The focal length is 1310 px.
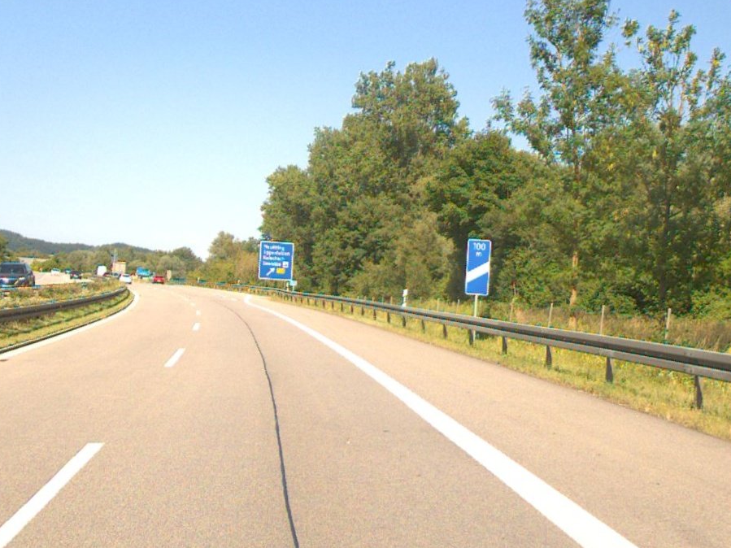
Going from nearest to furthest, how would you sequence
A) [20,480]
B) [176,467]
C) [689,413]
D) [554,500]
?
[554,500]
[20,480]
[176,467]
[689,413]

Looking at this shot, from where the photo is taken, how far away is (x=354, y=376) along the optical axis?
835 inches

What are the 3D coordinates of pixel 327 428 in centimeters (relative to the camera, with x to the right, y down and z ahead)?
(-40, 153, 1366)

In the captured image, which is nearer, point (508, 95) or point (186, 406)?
point (186, 406)

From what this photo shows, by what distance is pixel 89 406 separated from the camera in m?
15.9

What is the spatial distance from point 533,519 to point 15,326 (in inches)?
1079

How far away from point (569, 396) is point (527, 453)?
5.95 metres

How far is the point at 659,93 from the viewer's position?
38.5 meters

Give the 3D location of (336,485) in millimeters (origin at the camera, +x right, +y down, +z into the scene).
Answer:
(-220, 1510, 9821)

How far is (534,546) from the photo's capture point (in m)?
7.58

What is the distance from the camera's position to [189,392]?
18007 mm

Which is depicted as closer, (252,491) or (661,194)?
(252,491)

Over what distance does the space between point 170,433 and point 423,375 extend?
28.8 feet

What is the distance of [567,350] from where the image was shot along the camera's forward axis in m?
26.5

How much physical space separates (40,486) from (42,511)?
101cm

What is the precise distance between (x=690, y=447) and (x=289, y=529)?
18.0ft

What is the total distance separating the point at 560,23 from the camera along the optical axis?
46937 millimetres

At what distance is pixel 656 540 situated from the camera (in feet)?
25.6

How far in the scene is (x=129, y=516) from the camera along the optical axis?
852cm

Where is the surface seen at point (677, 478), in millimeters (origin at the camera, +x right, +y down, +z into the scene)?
(2412, 1505, 10251)

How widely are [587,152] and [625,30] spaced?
30.8 ft

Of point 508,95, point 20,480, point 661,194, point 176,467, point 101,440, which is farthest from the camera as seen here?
point 508,95

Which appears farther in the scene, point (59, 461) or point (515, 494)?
point (59, 461)
